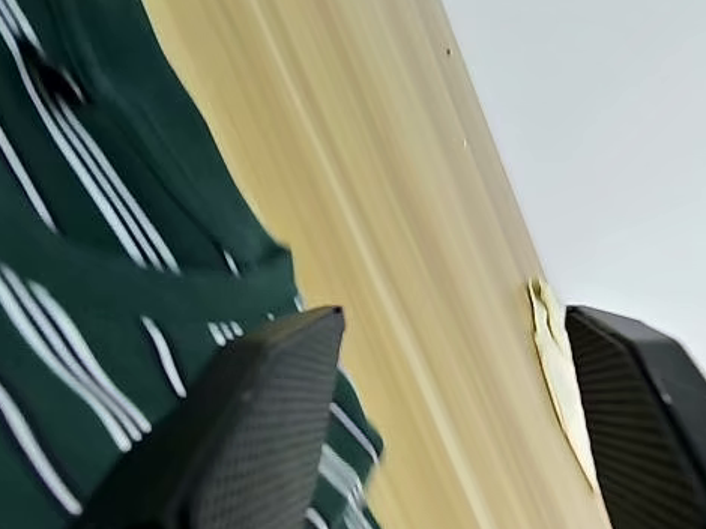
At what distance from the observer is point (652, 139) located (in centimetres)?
49.6

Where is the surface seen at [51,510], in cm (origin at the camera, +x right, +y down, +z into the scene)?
(-7.8, 6.4, 12.6)

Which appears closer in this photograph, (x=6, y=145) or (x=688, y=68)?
(x=6, y=145)

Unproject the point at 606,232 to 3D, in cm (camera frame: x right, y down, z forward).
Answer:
(31.5, -4.1, 53.8)

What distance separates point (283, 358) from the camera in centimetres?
7.3

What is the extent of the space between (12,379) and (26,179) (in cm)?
6.1

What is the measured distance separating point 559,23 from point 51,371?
58.5 cm

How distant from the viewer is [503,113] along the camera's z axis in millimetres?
566

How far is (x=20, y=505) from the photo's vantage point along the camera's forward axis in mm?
122

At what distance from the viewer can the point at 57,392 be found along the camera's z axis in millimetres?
139

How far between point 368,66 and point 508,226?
0.896 ft

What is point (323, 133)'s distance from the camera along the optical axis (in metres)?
0.32

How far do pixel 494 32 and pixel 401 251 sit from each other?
0.36 metres

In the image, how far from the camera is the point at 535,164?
0.56 m

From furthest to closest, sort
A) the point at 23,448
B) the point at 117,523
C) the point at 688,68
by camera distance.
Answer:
the point at 688,68 → the point at 23,448 → the point at 117,523

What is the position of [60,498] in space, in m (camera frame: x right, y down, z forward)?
(-0.077, 0.062, 0.129)

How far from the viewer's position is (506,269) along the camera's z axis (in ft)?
1.71

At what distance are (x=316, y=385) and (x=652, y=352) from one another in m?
0.06

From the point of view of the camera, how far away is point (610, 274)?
0.55 metres

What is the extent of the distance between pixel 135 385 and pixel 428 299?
0.782ft

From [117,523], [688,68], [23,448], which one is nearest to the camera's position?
[117,523]

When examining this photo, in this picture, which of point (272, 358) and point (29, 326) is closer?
point (272, 358)
